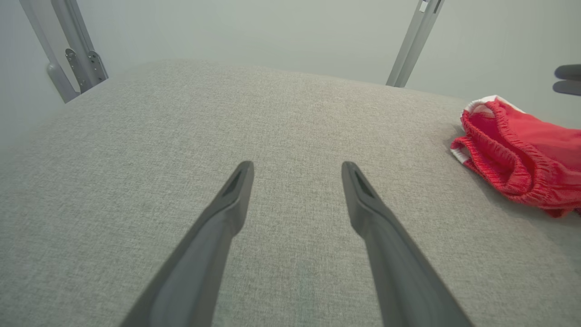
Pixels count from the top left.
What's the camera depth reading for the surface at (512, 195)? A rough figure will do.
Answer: 188 millimeters
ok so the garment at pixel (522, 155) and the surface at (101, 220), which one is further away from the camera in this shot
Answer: the garment at pixel (522, 155)
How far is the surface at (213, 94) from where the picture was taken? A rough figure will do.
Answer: 277 millimeters
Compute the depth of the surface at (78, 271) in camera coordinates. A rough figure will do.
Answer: 124 millimeters
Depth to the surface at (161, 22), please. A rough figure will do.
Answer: 595 millimeters
